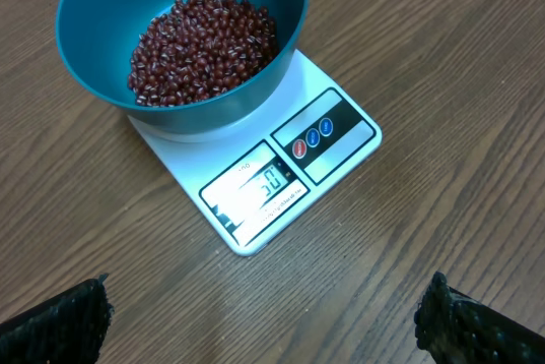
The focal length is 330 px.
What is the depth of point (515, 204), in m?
0.251
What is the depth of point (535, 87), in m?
0.283
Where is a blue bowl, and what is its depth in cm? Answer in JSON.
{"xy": [100, 23], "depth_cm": 24.8}
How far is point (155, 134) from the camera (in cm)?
26.8
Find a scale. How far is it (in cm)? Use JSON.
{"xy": [254, 169], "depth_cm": 25.7}
